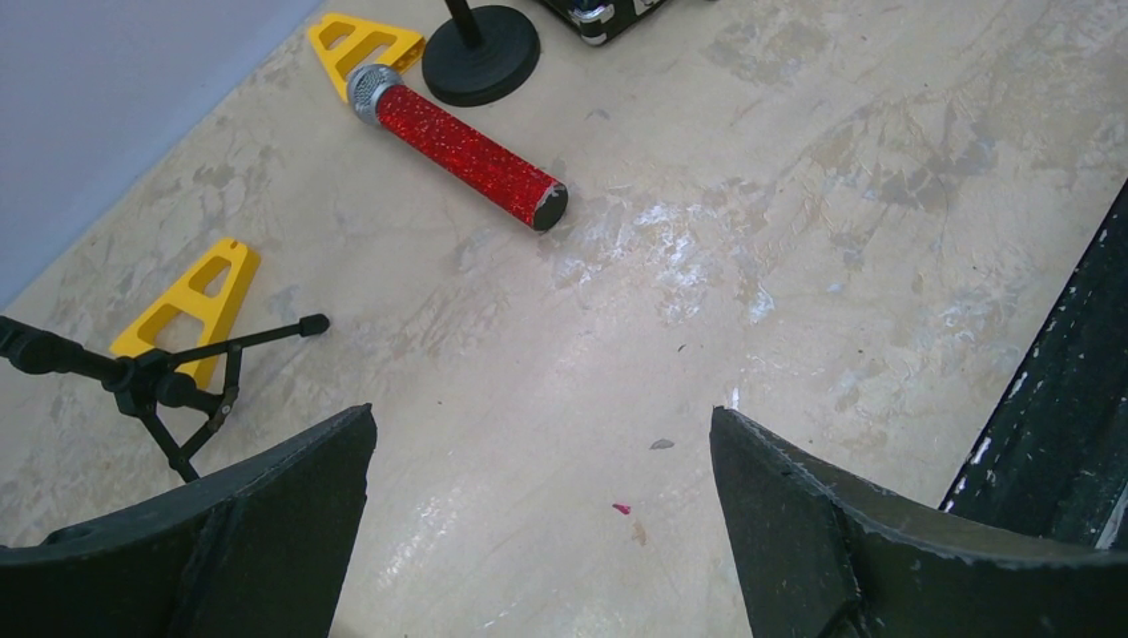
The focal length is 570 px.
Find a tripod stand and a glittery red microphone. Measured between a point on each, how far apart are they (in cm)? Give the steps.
Tripod stand: pixel (142, 379), depth ~ 34.2 cm
Glittery red microphone: pixel (519, 186), depth ~ 40.8 cm
Gap across the image ~ 25.8 cm
Depth gap = 40.8 - 34.2 = 6.6 cm
Total distance = sqrt(gap across the image**2 + depth gap**2) = sqrt(25.8**2 + 6.6**2) = 26.6 cm
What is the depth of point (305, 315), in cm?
44.8
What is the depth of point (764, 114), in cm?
43.1
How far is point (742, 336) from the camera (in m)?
0.367
